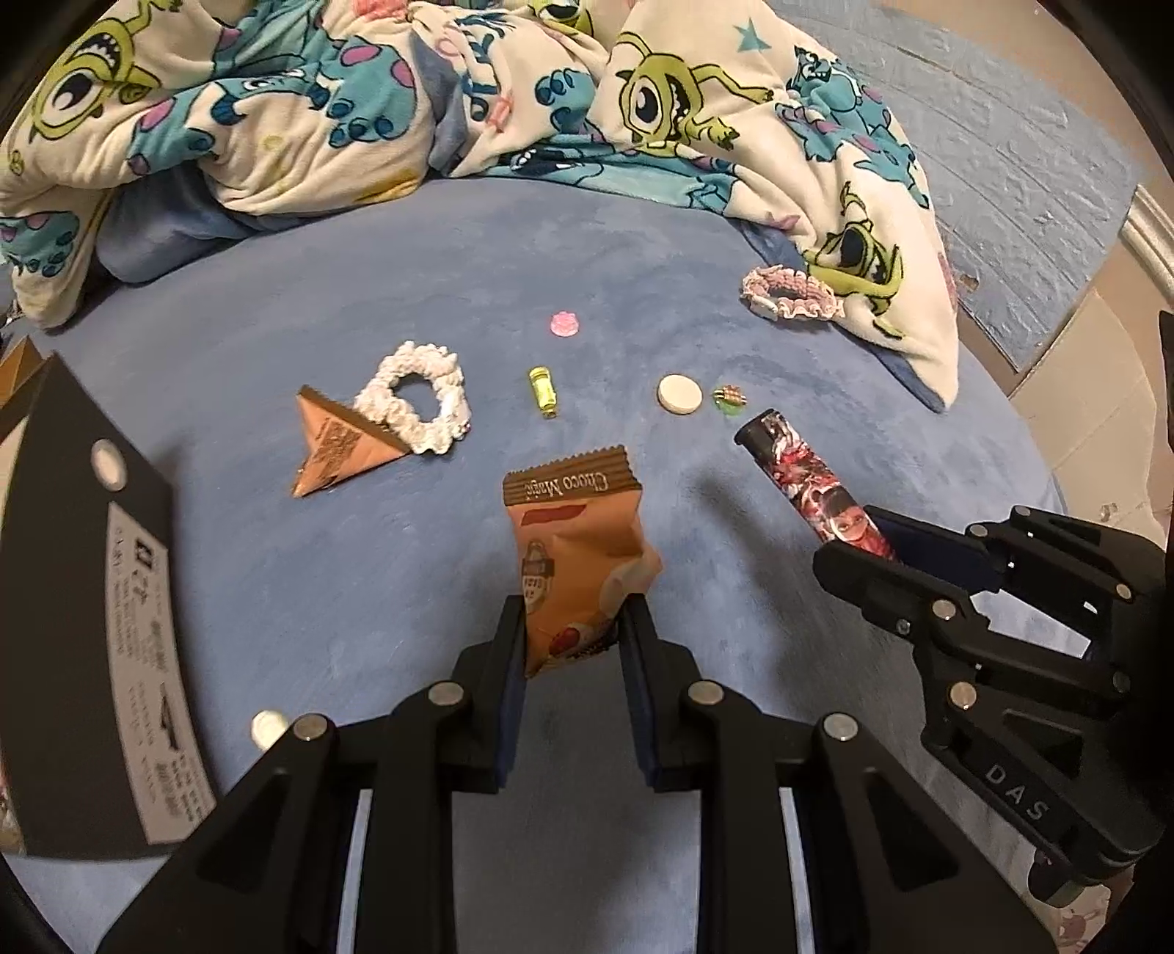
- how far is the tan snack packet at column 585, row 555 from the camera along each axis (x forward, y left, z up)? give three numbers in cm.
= [10.7, -0.2, -1.5]
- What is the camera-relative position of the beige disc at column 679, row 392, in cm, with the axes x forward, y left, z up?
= [23.9, -5.6, 5.4]
